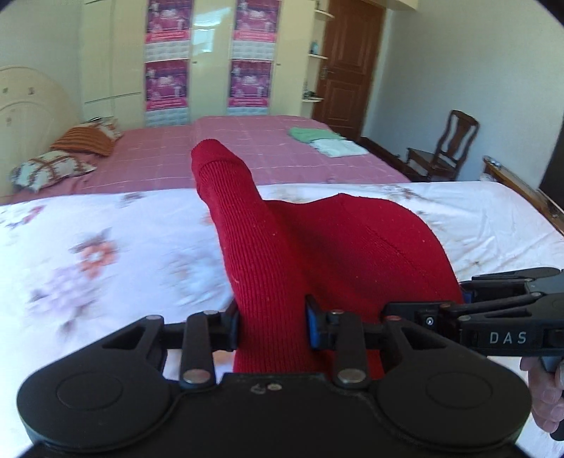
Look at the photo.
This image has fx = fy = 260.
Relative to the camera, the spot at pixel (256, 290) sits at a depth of 5 inches.
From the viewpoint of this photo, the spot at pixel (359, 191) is 17 inches away.
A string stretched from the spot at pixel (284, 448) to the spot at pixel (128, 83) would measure 94 inches.
